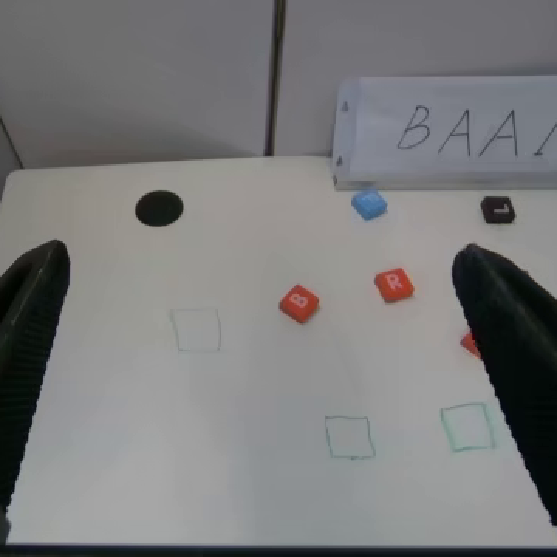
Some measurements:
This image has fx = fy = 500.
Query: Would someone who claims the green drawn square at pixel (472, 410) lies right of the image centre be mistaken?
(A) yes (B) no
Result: B
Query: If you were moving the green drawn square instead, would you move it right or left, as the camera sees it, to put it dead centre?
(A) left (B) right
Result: A
